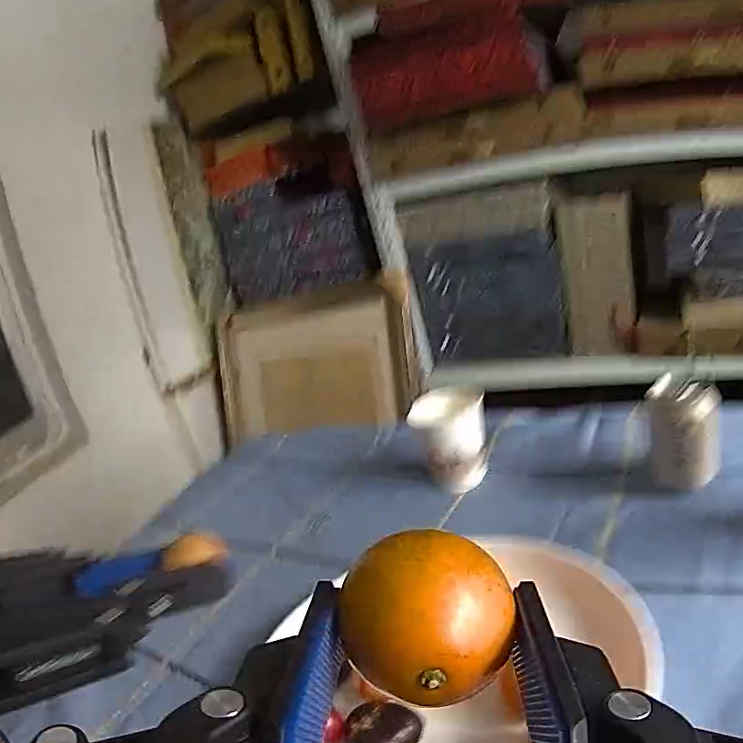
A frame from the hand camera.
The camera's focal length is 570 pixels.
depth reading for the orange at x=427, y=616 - 10.5 cm.
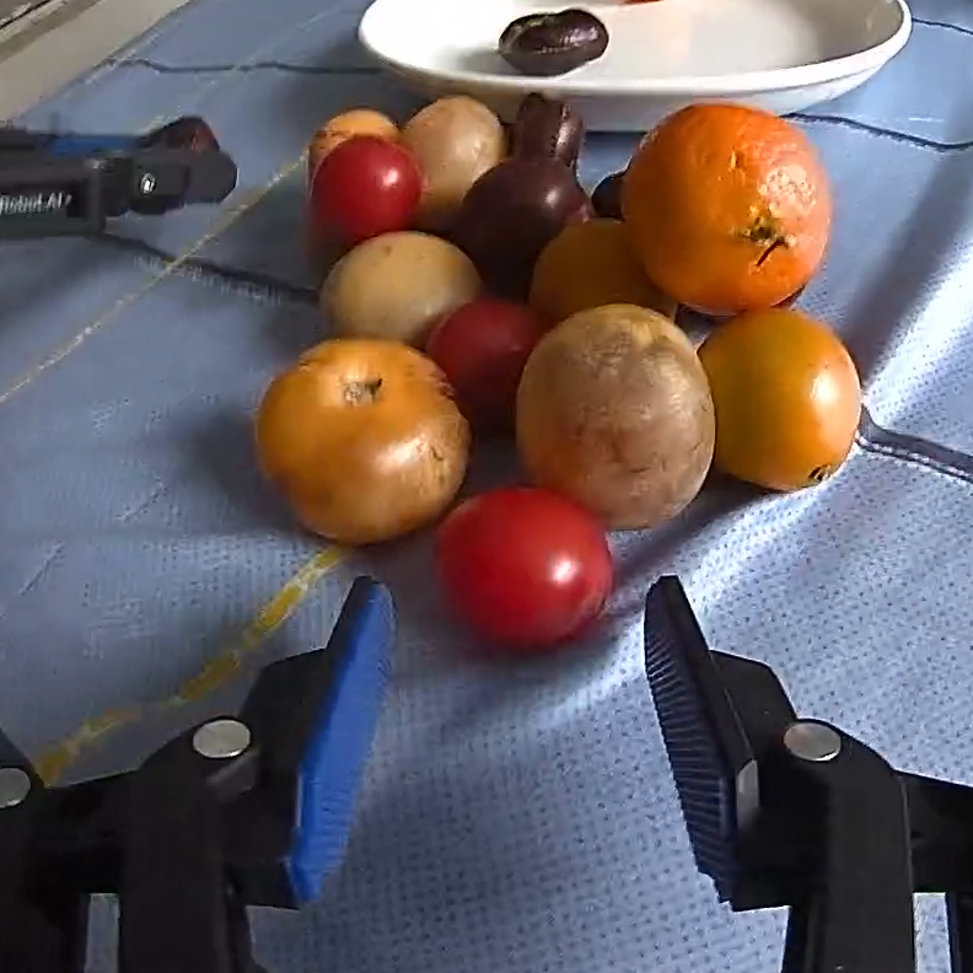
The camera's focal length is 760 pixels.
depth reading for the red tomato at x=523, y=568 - 12.6 cm.
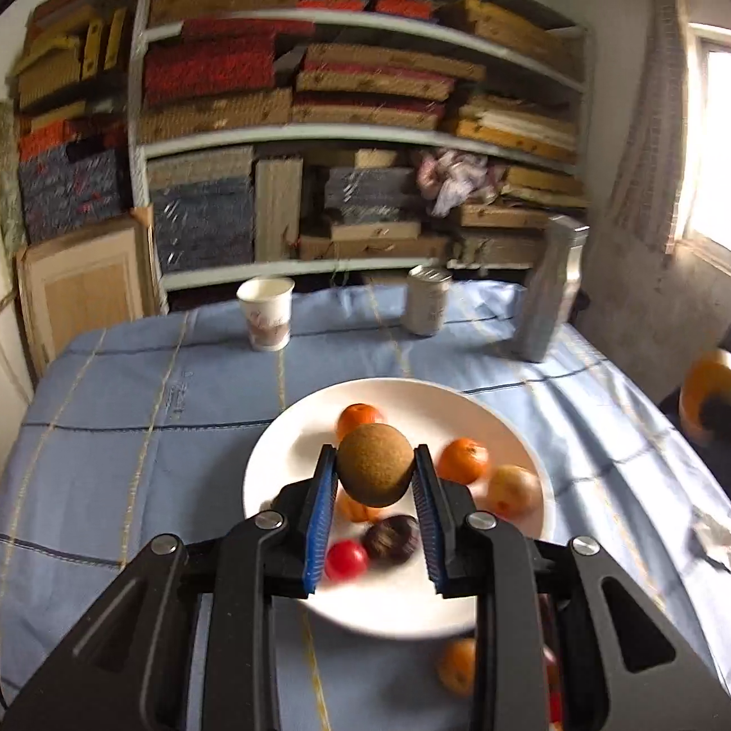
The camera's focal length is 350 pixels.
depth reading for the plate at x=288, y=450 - 30.4 cm.
